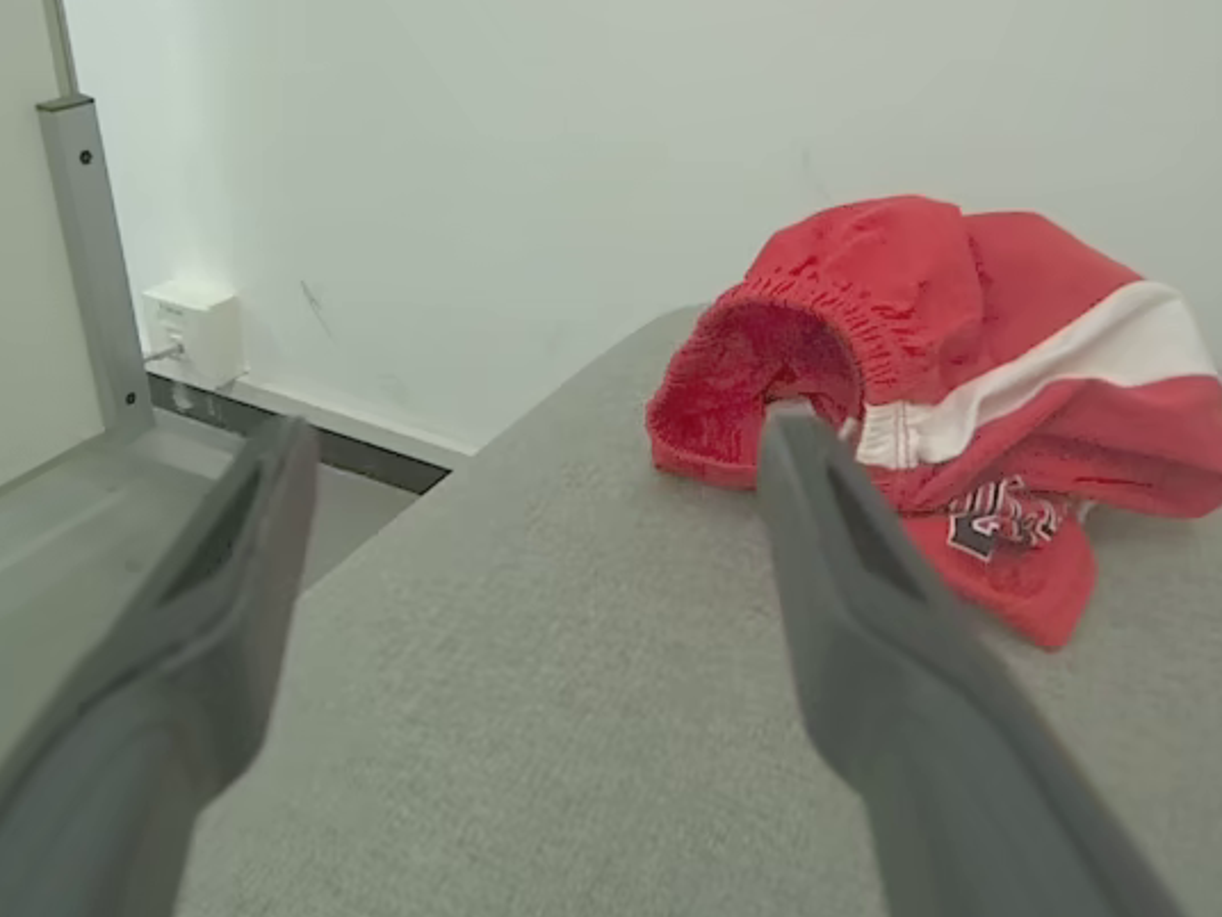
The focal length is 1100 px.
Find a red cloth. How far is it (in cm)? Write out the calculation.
Location: (995, 356)
Edge pixels: (733, 287), (1210, 510)
Span in pixels = √((1210 - 733)² + (510 - 287)²) = 527 px
Actual span ≈ 16.7 cm
Depth = focal length · actual span / span in pixels = 1100 · 16.7 / 527 = 34.9 cm
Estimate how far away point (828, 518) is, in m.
0.092
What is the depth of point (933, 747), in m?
0.074
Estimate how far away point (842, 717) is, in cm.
8.5
